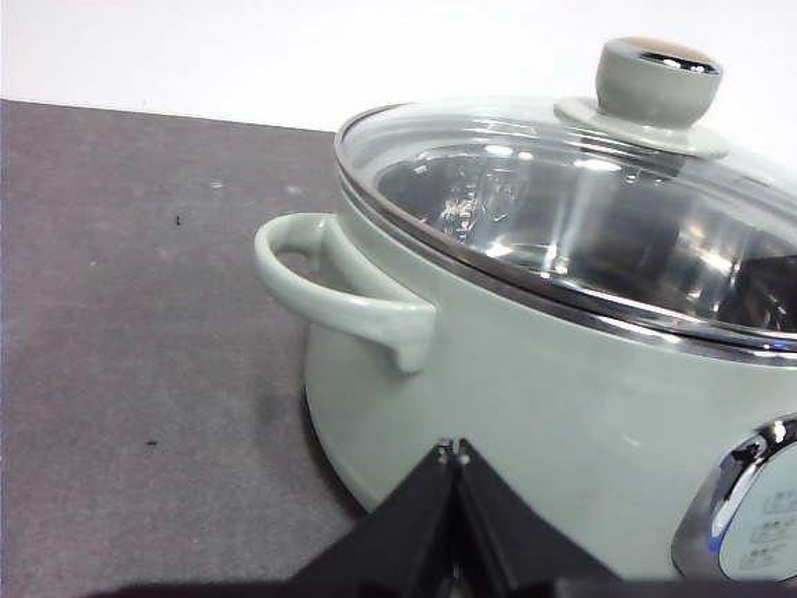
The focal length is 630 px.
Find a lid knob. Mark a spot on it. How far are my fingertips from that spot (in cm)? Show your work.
Where the fingertips would meet: pixel (452, 460), depth ≈ 13.3 cm
Lid knob: pixel (653, 82), depth ≈ 23.0 cm
Ahead = object depth − fingertip depth = 23.0 − 13.3 = 9.7 cm
Right of the fingertips ≈ 7.3 cm
Down from the fingertips ≈ -11.8 cm
Total distance = √(ahead² + right² + down²) = √(9.7² + 7.3² + (-11.8)²) = 16.9 cm
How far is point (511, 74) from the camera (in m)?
0.768
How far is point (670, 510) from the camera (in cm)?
20.2
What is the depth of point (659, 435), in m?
0.190
